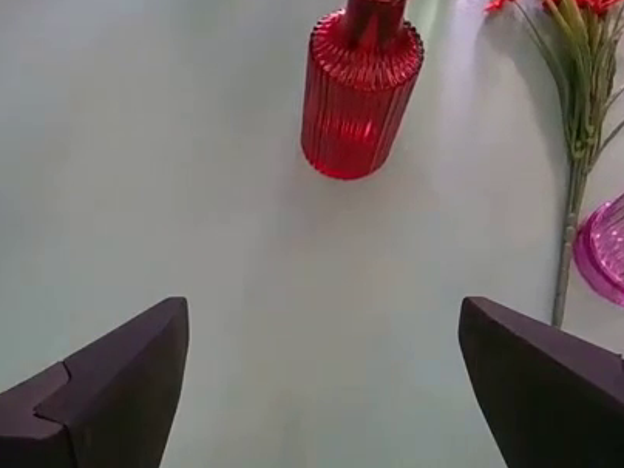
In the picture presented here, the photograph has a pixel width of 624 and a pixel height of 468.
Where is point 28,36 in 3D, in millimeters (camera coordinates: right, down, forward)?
(-207, -145, 356)

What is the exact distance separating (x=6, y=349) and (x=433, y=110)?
306 mm

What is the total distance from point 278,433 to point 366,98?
0.18 metres

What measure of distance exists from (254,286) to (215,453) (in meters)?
0.09

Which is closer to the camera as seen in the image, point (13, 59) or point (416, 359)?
point (416, 359)

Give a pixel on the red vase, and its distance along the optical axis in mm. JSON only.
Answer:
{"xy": [362, 78], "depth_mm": 248}

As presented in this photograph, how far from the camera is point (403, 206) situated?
0.32 meters

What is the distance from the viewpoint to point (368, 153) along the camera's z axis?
30.1 cm

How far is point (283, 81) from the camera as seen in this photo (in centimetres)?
35.5

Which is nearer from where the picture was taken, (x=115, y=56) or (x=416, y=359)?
(x=416, y=359)

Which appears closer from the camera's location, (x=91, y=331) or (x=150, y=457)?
(x=150, y=457)

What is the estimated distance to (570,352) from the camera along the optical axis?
7.9 centimetres

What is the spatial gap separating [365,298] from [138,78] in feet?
0.72

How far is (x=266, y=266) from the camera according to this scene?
0.975ft

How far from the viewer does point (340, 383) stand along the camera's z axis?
0.27m

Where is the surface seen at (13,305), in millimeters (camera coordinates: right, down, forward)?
(-170, 40, 276)

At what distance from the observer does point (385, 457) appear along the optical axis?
258 millimetres

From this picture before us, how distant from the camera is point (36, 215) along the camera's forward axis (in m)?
0.30
